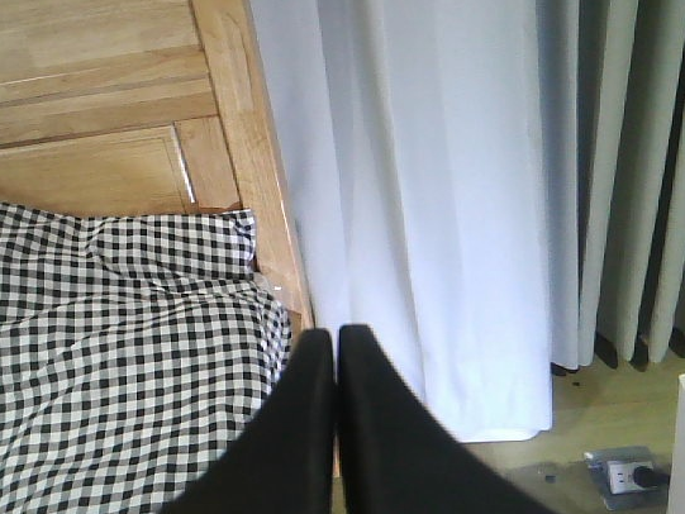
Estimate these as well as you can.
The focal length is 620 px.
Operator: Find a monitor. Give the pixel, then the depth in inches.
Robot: I don't see any monitor in this image.
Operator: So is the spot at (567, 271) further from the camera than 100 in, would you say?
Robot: no
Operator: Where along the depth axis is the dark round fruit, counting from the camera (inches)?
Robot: I can't see the dark round fruit here.
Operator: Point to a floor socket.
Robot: (621, 475)
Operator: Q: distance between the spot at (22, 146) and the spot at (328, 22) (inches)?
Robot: ~19 in
